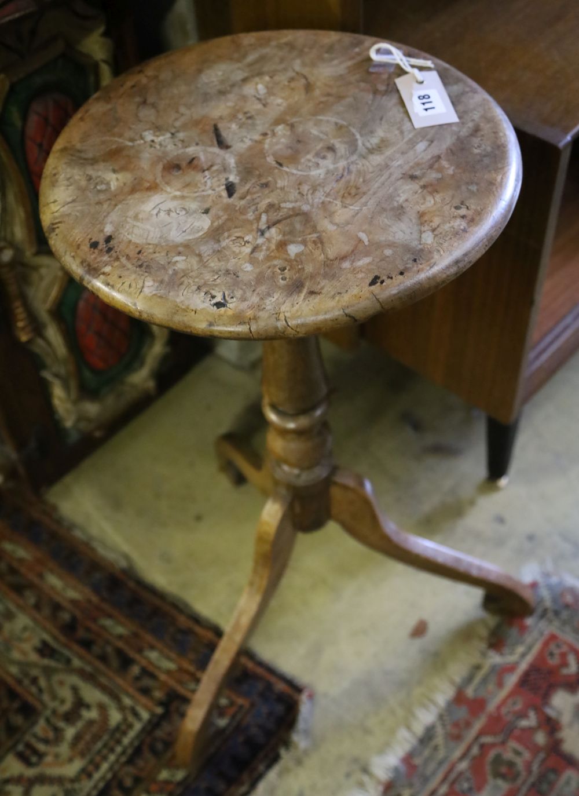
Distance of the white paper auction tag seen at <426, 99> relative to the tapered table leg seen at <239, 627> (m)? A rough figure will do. Approx. 0.6 m.
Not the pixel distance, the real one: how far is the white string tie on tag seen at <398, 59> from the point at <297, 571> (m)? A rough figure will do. Approx. 0.6 m.
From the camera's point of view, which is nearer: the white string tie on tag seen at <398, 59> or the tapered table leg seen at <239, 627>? The white string tie on tag.
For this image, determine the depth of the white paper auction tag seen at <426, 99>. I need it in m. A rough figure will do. Approx. 1.0 m.
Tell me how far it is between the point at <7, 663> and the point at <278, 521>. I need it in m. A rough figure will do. Approx. 0.4 m.
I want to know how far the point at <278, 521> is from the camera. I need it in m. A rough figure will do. Approx. 1.2 m.
